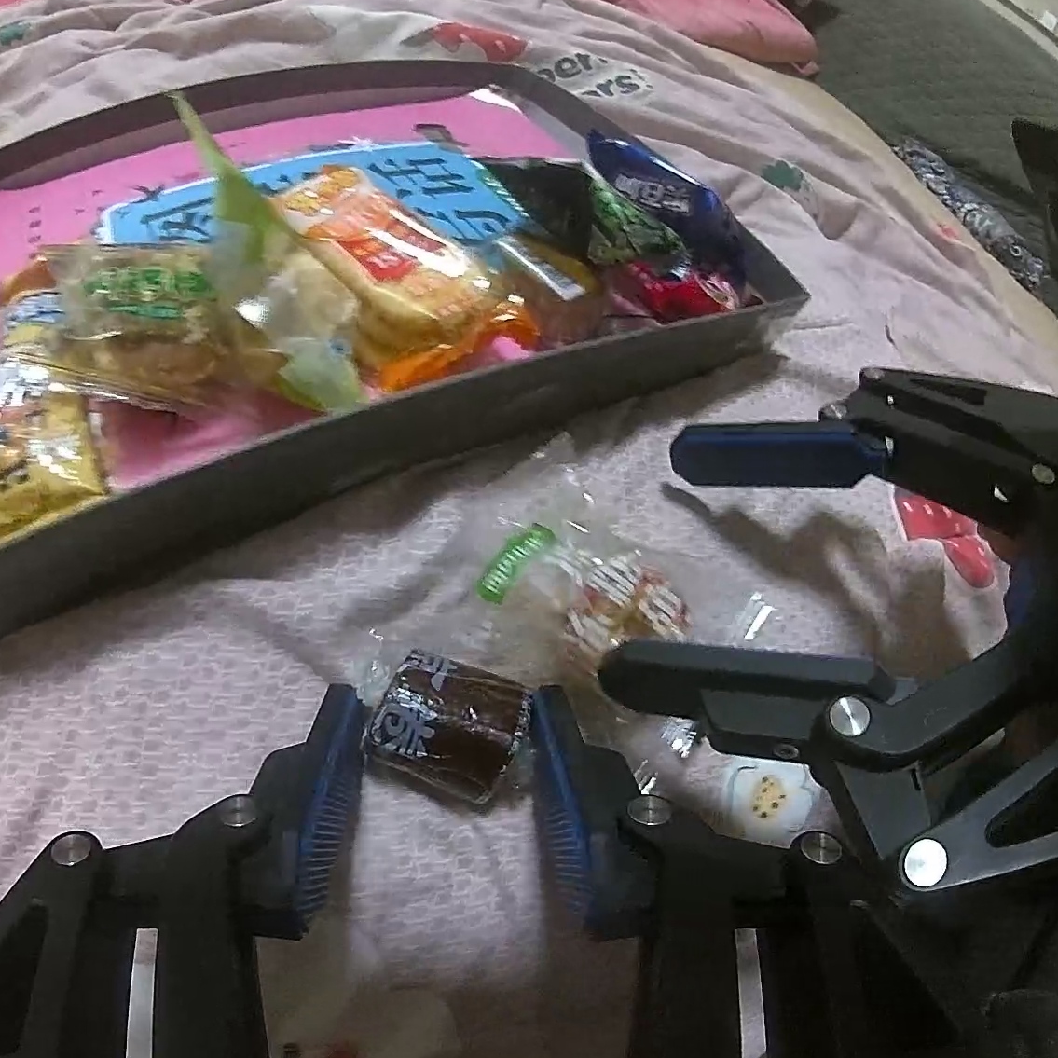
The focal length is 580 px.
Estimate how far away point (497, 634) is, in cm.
12.5
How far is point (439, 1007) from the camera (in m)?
0.095
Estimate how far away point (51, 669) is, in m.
0.107
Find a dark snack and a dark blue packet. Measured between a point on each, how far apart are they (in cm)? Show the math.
Dark snack: pixel (449, 724), depth ≈ 10.6 cm
Dark blue packet: pixel (656, 186), depth ≈ 17.3 cm
Gap across the image ≈ 18.6 cm
Depth gap = 17.3 − 10.6 = 6.7 cm
Straight-line distance = √(gap across the image² + depth gap²) = √(18.6² + 6.7²) = 19.8 cm
